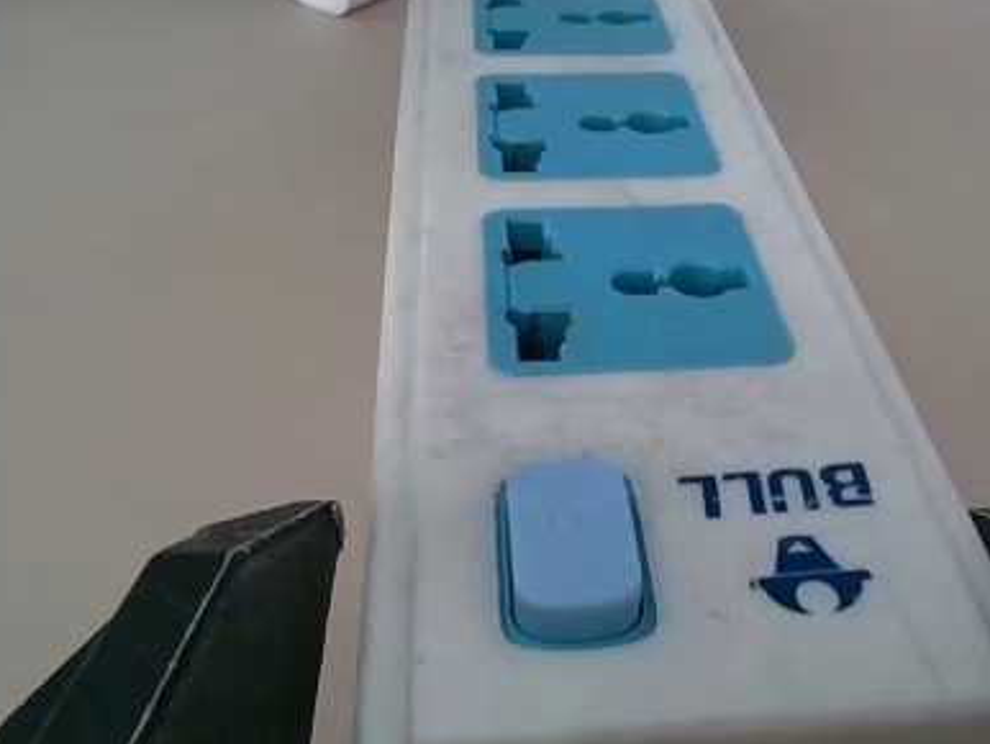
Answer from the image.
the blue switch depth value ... 8 cm
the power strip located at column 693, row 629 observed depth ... 8 cm
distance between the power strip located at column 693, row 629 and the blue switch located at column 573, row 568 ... 1 cm
